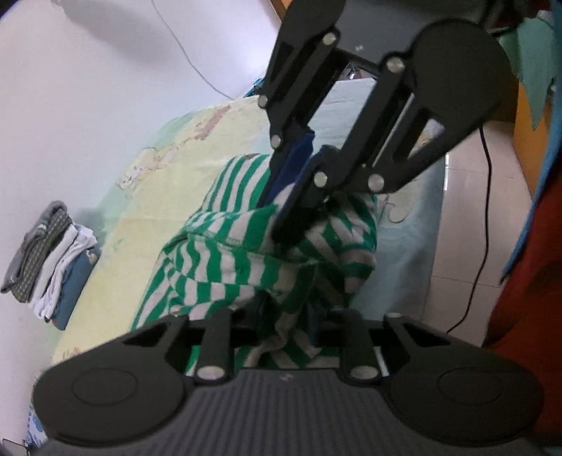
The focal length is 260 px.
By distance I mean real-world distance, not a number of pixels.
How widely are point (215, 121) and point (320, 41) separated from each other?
50.8 cm

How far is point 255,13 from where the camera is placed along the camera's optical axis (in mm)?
948

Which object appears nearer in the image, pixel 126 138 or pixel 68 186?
pixel 68 186

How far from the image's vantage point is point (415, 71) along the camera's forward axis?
74 mm

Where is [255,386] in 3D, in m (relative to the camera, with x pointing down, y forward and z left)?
(0.035, 0.053, 0.008)

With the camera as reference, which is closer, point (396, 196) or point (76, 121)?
point (396, 196)

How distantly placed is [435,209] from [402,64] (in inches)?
6.66

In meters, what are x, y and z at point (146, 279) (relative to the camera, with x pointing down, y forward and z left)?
(0.064, 0.330, 0.203)

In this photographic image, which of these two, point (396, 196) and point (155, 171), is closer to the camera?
point (396, 196)

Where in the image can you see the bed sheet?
(169, 182)

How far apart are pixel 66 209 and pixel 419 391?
0.649 metres

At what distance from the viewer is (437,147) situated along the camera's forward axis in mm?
76

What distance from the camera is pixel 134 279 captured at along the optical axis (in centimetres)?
34.6

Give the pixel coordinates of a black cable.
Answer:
(487, 228)

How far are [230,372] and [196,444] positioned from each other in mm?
27

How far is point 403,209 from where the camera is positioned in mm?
222

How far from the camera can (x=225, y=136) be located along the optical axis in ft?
1.538

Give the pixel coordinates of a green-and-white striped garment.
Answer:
[225,260]

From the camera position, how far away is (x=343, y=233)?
0.144 metres

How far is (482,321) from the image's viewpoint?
732 millimetres
